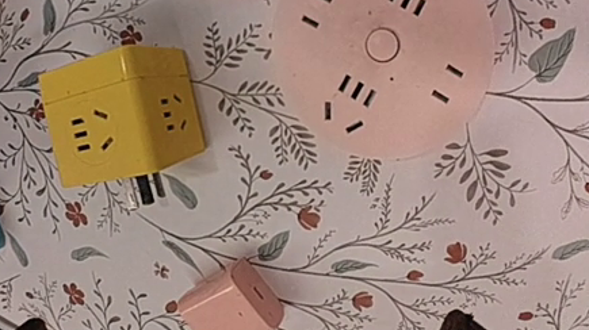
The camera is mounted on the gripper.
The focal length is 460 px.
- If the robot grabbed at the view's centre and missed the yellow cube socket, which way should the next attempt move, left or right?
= left
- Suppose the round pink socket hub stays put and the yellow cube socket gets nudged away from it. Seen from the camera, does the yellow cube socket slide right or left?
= left
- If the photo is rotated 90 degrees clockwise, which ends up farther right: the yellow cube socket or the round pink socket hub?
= the round pink socket hub
